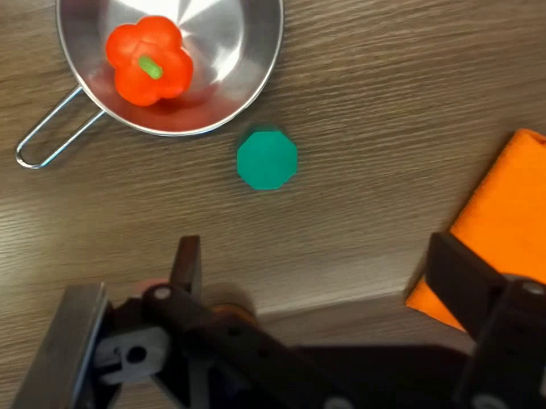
The width of the green block located at 267,149 is 3.9 centimetres.
In camera coordinates, the green block located at 267,149 has a depth of 27.1 centimetres.
